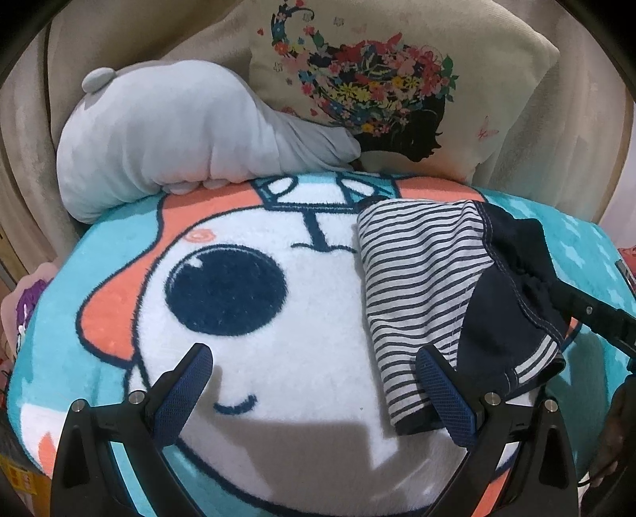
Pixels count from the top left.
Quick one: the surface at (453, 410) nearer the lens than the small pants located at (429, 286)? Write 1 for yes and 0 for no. 1
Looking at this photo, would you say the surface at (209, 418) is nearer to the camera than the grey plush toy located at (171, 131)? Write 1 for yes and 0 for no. 1
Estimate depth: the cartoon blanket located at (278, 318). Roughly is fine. The depth is 16cm.
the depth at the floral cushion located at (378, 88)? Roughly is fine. I'd estimate 18cm.
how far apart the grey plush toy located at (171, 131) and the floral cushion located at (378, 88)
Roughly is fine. 21cm or so.
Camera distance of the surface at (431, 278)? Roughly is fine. The depth is 14cm.
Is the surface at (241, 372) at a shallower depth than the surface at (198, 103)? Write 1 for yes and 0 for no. 1
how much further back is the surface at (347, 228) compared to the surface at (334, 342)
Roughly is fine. The gap is 7cm.
